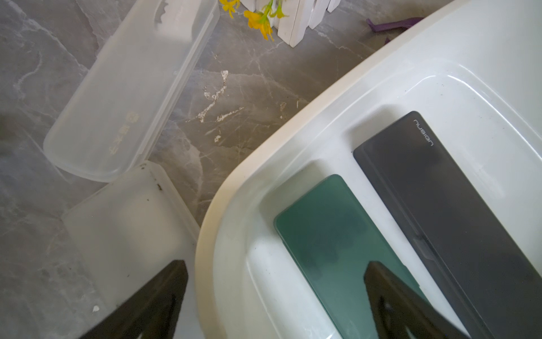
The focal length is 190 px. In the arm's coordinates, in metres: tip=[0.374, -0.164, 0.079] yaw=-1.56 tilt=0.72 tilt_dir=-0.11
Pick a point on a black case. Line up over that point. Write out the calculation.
Black case: pixel (484, 274)
Going straight down, the gripper lands at: (264, 247)
Error right in the image ≈ 0.183 m
Error up in the image ≈ -0.019 m
Image right, in the arm's axes = (cos(yaw), sin(yaw)) = (cos(-1.56), sin(-1.56)) = (0.011, -1.000)
Image up, in the arm's axes = (-sin(yaw), cos(yaw)) = (1.000, 0.011)
Move = error right * image right + error up * image up = 0.183 * (0.011, -1.000) + (-0.019) * (1.000, 0.011) = (-0.017, -0.183) m
Goal = tip + move = (0.374, -0.164) + (-0.017, -0.183) = (0.357, -0.347) m
Length of the move = sqrt((-0.017)^2 + (-0.183)^2) = 0.184 m
Lined up to begin with (within 0.02 m)? 0.184 >= 0.02, so no
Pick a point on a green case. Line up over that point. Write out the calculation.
Green case: pixel (332, 237)
Going straight down, the gripper lands at: (264, 247)
Error right in the image ≈ 0.054 m
Error up in the image ≈ 0.010 m
Image right, in the arm's axes = (cos(yaw), sin(yaw)) = (cos(-1.56), sin(-1.56)) = (0.011, -1.000)
Image up, in the arm's axes = (-sin(yaw), cos(yaw)) = (1.000, 0.011)
Move = error right * image right + error up * image up = 0.054 * (0.011, -1.000) + 0.010 * (1.000, 0.011) = (0.011, -0.054) m
Goal = tip + move = (0.374, -0.164) + (0.011, -0.054) = (0.385, -0.218) m
Length of the move = sqrt(0.011^2 + (-0.054)^2) = 0.055 m
Lined up to begin with (within 0.02 m)? 0.055 >= 0.02, so no
